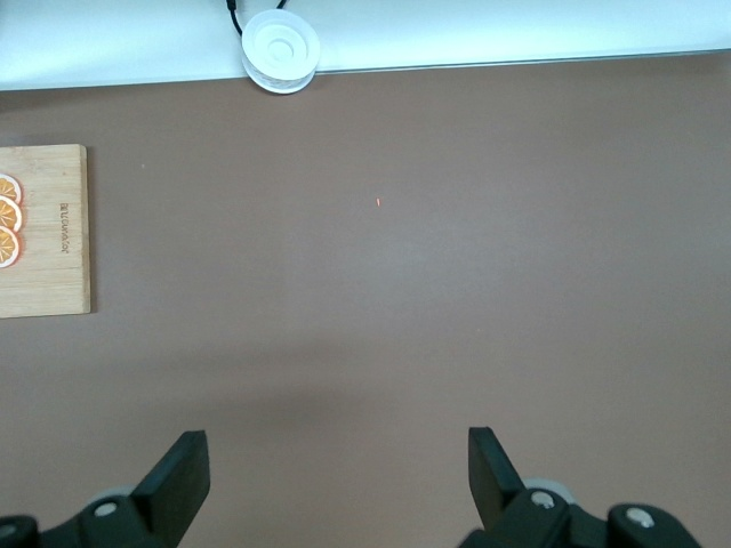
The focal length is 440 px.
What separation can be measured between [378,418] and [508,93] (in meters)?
0.504

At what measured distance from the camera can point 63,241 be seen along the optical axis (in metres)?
0.601

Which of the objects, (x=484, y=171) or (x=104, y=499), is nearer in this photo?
(x=104, y=499)

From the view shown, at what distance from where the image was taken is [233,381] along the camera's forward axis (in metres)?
0.615

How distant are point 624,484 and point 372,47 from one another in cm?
72.0

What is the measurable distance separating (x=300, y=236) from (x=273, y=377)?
20.0 centimetres

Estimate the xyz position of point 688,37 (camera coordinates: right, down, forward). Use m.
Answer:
(0.471, -0.352, 0.646)

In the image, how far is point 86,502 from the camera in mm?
599

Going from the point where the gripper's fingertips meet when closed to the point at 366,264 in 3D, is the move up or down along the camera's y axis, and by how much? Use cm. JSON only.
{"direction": "up", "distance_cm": 7.6}

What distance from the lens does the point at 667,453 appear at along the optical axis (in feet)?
2.033

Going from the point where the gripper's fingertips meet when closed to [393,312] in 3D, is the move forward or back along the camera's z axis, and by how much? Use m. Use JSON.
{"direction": "forward", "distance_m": 0.460}

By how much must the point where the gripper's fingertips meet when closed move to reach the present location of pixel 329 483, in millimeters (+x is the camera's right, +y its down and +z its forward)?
(-43, 228, 446)

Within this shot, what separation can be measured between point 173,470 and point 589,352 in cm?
62.6

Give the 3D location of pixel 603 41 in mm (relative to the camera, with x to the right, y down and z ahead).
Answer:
(346, -345, 644)

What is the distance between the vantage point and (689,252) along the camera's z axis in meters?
0.634

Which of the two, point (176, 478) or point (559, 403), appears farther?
point (559, 403)

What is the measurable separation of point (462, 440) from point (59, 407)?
0.561 meters

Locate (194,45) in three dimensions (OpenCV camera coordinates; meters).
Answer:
(-0.252, -0.335, 0.636)

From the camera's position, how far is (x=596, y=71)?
25.42 inches

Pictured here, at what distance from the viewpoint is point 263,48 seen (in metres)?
0.598

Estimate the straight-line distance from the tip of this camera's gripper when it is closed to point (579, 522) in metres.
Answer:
0.087

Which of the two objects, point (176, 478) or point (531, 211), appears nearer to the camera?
point (176, 478)

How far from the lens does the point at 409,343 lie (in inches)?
24.48

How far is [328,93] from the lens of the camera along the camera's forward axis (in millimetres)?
638

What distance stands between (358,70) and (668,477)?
73.1 centimetres
